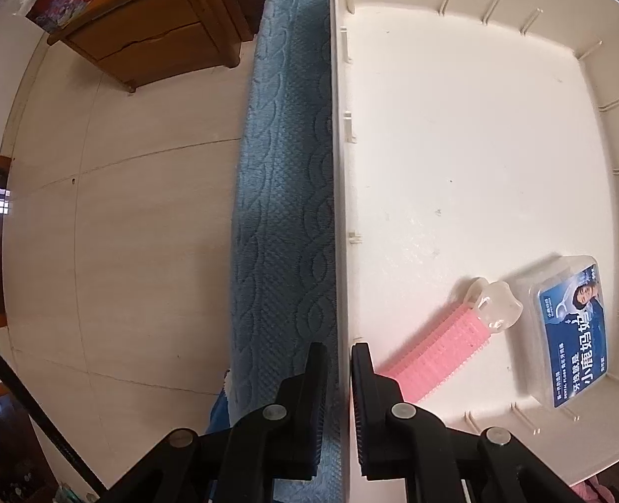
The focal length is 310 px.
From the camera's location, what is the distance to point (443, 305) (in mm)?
189

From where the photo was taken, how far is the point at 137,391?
990 mm

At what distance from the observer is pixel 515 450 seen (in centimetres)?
5.2

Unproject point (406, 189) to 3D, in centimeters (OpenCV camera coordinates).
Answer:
(6.4, -4.2, 19.3)

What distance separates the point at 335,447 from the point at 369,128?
0.756 ft

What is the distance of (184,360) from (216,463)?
104.8 cm

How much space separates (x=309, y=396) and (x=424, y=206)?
0.490 feet

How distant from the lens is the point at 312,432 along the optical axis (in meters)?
0.075

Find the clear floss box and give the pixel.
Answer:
[570,330]

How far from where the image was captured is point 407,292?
0.629 feet

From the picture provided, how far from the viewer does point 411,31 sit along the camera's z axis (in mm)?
195

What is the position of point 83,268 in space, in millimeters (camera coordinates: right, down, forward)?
(-957, 49, 1029)

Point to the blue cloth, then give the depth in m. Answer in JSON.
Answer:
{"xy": [287, 191], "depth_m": 0.201}

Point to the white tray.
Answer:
[344, 260]

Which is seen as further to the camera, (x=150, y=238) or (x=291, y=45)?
(x=150, y=238)

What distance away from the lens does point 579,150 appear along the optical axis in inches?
6.92

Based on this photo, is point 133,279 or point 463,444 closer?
point 463,444

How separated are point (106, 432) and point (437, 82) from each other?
1.649 metres

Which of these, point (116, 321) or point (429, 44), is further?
point (116, 321)

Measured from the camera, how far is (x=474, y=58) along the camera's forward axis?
0.618 ft
